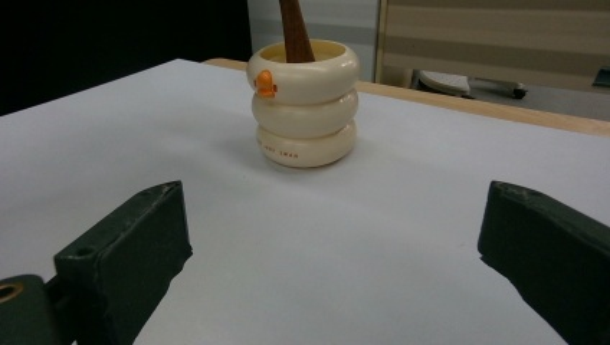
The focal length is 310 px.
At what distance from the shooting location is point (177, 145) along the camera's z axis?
1.155 ft

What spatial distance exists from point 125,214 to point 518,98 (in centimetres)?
220.4

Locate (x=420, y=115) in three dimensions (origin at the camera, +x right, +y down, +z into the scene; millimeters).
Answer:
(144, -70, 386)

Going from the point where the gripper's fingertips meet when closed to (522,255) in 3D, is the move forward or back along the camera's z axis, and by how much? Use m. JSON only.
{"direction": "back", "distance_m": 0.037}

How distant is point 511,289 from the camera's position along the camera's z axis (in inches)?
7.41

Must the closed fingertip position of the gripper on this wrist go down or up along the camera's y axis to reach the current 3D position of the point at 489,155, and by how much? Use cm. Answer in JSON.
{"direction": "up", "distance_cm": 2.2}

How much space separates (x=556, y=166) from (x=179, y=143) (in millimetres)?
384

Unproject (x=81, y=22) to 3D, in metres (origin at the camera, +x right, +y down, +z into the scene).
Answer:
(-0.646, -0.434, 0.898)

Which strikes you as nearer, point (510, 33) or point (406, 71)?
point (510, 33)

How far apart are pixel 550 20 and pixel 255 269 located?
1366mm

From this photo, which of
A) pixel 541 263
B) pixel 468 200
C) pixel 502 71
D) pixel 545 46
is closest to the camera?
pixel 541 263

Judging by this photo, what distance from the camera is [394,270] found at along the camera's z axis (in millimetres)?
205

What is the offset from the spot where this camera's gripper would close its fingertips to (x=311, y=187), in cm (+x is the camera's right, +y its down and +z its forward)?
(-0.2, 0.7, 16.8)

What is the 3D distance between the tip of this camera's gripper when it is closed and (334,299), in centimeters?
10.5

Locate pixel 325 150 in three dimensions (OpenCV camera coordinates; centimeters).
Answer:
(2.0, -2.0, 29.1)

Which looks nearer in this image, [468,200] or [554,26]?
[468,200]

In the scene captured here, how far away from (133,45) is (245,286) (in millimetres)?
1108

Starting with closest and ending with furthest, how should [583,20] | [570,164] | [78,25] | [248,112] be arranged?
[570,164] < [248,112] < [78,25] < [583,20]

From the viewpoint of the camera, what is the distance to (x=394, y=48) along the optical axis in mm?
1428

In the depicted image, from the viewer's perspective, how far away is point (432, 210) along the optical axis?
0.248 metres

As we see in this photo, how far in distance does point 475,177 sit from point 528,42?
1196 millimetres

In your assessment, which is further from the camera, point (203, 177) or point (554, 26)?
point (554, 26)

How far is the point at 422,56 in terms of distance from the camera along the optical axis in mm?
1385

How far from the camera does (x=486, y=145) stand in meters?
0.323

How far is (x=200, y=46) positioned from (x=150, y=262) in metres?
1.363

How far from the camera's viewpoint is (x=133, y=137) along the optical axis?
1.227 ft

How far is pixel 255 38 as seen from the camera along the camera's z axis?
1.510m
